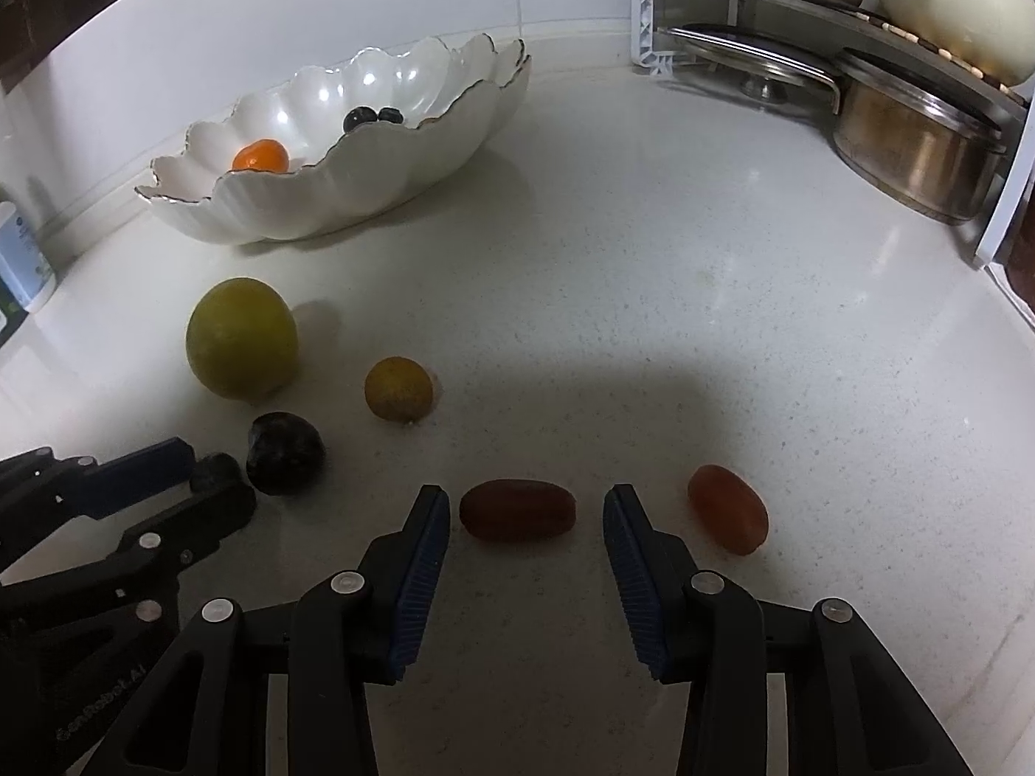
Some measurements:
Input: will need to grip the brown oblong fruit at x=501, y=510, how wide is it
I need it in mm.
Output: 17 mm
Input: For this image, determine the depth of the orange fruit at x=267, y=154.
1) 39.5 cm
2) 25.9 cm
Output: 2) 25.9 cm
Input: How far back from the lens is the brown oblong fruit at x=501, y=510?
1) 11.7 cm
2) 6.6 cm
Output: 1) 11.7 cm
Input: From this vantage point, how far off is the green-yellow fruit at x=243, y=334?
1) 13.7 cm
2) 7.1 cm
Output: 1) 13.7 cm
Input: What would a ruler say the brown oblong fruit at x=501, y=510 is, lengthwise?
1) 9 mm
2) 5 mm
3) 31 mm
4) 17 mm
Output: 3) 31 mm
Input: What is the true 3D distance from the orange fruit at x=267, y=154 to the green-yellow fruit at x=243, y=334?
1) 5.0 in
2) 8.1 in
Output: 2) 8.1 in
